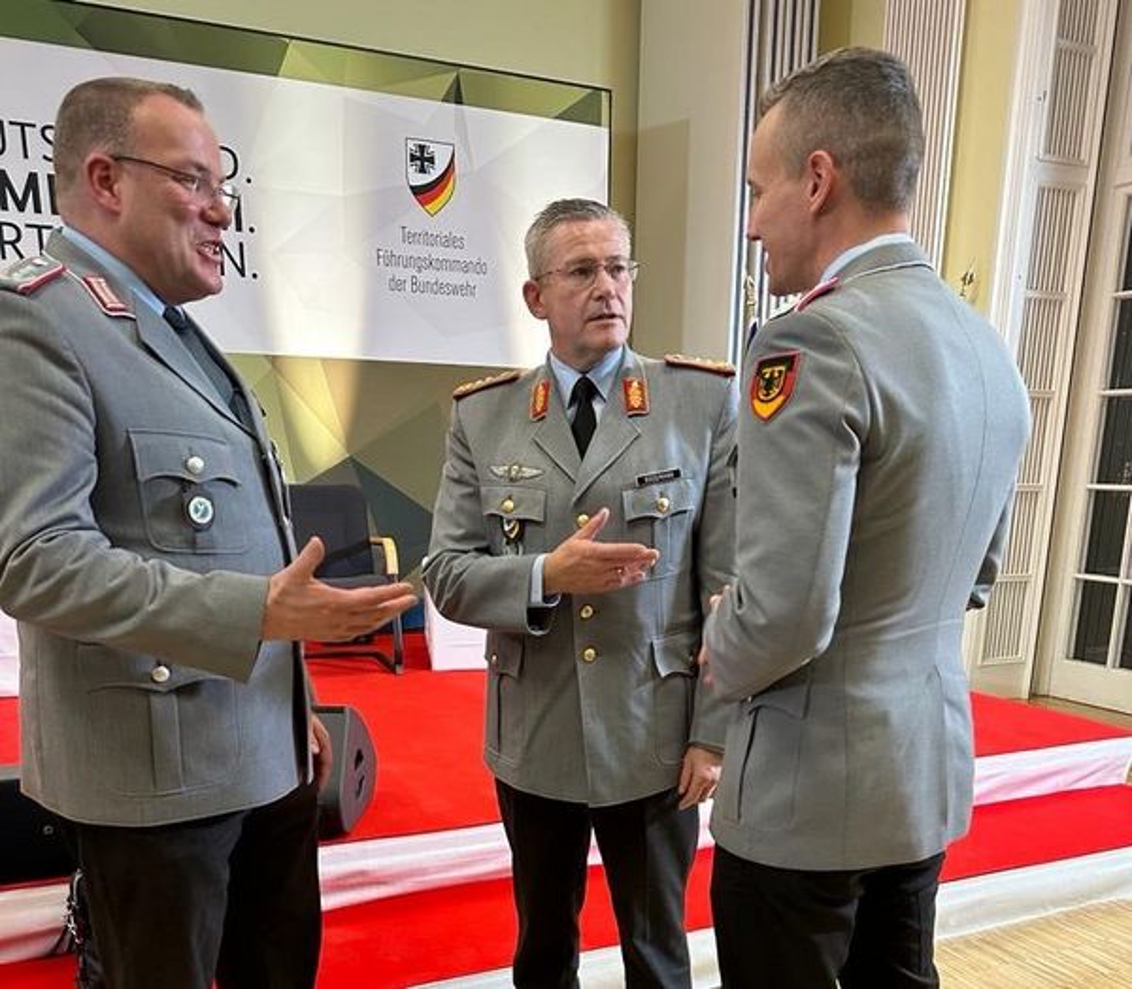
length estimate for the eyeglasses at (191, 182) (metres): 0.17
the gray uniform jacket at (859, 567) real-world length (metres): 0.68
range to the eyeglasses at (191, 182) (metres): 1.56
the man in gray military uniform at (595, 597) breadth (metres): 0.42
